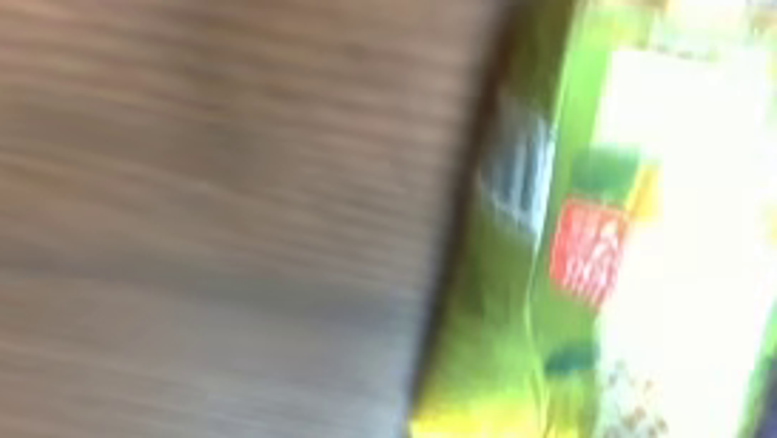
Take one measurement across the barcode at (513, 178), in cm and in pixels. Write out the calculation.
True span ≈ 1.9 cm
Endpoints: (507, 218), (526, 109)
Apparent span = √((526 − 507)² + (218 − 109)²) = 111 px
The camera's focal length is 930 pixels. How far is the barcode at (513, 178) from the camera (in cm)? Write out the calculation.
Distance from the camera = focal length × true span / apparent span = 930 × 1.9 / 111 = 15.9 cm
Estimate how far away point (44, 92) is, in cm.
19.3
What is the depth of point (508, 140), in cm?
16.5
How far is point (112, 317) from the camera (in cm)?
21.0
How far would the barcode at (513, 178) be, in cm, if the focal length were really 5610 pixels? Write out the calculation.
Distance from the camera = focal length × true span / apparent span = 5610 × 1.9 / 111 = 96.0 cm
